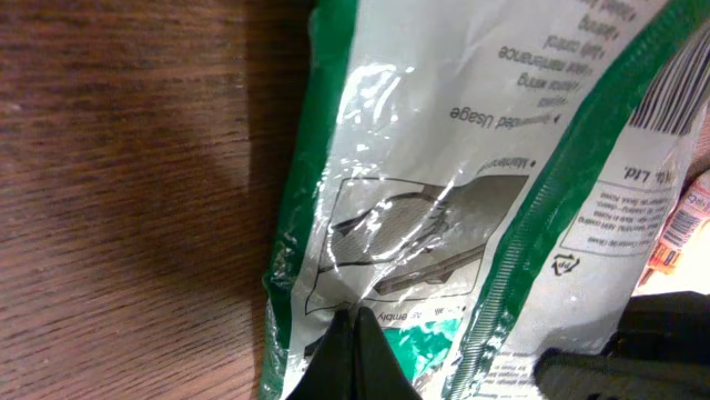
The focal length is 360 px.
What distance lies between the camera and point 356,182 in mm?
72

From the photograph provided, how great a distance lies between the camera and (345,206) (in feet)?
0.242

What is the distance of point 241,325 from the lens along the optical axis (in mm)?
82

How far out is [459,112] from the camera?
2.96 inches

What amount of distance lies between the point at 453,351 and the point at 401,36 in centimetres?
9.6

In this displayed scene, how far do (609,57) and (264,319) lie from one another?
105 mm

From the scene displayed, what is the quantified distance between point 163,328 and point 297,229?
3.2cm

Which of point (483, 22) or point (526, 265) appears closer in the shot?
point (483, 22)

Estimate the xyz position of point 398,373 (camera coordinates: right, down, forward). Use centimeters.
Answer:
(0.8, 3.1, 6.5)

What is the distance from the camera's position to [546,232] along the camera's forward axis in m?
0.106

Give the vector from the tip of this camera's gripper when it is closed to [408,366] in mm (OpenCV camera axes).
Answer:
(16, 14, 9)

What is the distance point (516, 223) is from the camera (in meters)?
0.101

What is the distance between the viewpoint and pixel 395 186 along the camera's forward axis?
0.077 meters

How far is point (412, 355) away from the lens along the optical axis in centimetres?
10.4

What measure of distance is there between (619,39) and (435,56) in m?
0.055

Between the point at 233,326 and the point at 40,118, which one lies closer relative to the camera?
the point at 40,118

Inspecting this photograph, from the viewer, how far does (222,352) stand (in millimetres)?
82

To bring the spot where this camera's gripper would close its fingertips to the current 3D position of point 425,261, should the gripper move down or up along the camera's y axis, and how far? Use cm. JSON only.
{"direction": "up", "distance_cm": 1.8}

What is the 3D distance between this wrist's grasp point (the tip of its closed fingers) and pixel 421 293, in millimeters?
20

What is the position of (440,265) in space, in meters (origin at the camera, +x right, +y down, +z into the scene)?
(0.022, 0.017, 0.095)

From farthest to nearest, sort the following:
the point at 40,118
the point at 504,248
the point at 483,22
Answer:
the point at 504,248 > the point at 483,22 > the point at 40,118

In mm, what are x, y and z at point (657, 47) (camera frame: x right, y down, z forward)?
(77, -39, 91)

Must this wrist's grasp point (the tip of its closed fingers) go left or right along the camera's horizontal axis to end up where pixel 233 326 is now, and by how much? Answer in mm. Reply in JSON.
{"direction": "left", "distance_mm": 27}

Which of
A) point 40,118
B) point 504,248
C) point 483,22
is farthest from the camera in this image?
point 504,248

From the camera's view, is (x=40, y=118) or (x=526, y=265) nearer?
(x=40, y=118)

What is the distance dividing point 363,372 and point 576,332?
9.7cm
